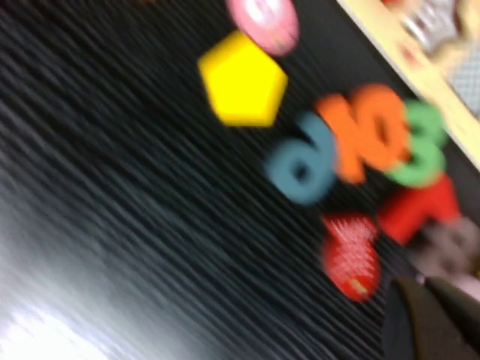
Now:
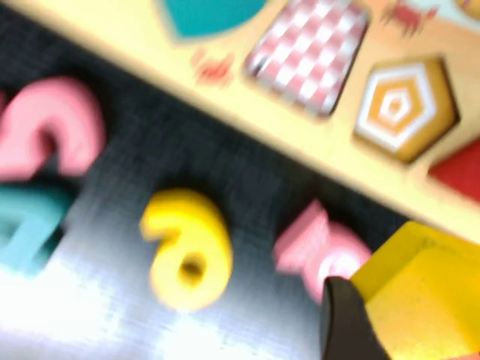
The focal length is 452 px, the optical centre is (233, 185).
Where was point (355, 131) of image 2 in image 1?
out of view
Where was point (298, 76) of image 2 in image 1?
out of view
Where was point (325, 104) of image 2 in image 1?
out of view
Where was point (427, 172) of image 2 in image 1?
out of view
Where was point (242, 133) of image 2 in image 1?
out of view
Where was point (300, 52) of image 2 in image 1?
out of view
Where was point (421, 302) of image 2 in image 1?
out of view
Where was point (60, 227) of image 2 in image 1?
out of view
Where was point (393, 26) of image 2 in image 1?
out of view
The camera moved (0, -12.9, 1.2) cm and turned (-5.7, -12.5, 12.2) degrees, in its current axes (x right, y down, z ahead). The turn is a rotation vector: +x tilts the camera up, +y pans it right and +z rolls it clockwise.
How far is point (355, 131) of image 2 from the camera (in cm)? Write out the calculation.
In image 1: out of view, so can't triangulate
Depth ~ 15.5 cm
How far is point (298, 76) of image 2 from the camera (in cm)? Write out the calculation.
In image 1: out of view, so can't triangulate
Depth ~ 15.0 cm
